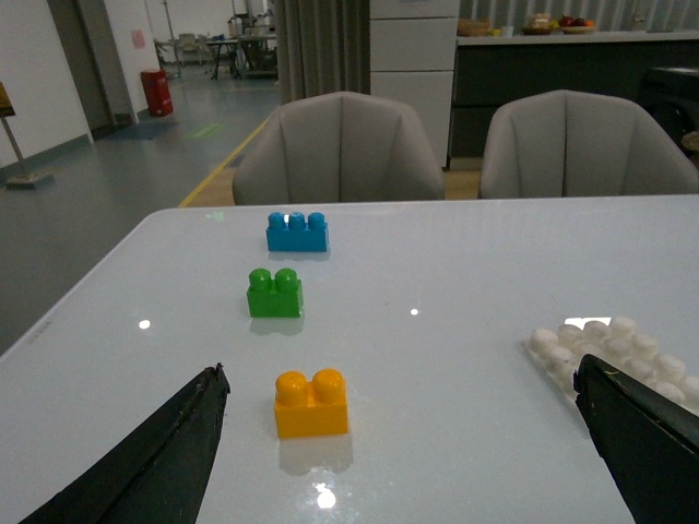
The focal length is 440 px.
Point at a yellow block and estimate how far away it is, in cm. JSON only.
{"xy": [311, 403], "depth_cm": 37.4}
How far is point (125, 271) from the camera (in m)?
0.680
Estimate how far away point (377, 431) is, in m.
0.394
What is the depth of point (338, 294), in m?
0.598
